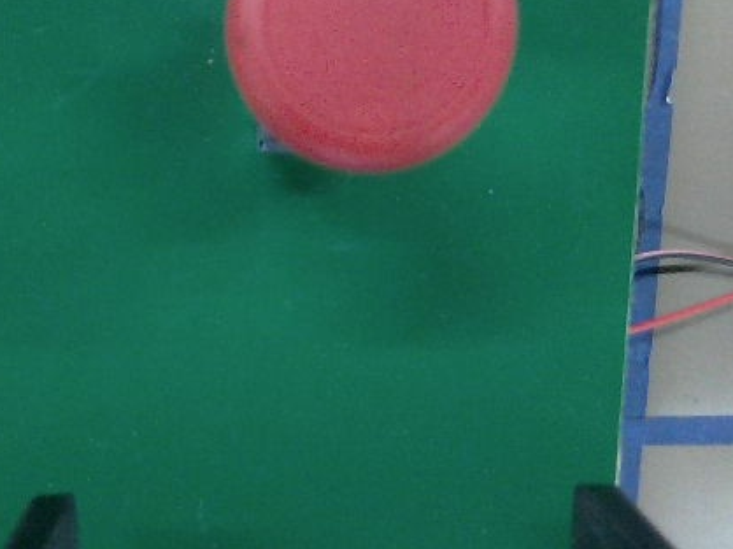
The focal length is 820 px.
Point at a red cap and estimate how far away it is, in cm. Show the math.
Location: (370, 20)
Opposite edges: (227, 22), (516, 22)
Apparent size = 516 - 227 = 289 px
Actual size: about 4.7 cm
Distance from the camera = focal length * actual size / apparent size = 820 * 4.7 / 289 = 13.3 cm
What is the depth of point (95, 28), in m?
0.172
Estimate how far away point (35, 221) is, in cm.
17.7
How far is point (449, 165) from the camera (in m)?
0.180
